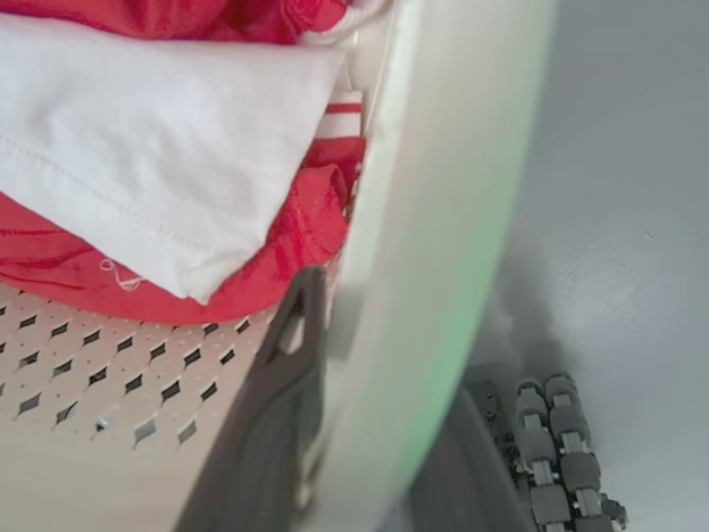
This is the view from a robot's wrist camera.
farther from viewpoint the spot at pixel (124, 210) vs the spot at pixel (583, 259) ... spot at pixel (583, 259)
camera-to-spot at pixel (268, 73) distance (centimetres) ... 17.2
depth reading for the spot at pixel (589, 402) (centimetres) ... 42.9
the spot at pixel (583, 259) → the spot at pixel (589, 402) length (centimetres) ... 11.4
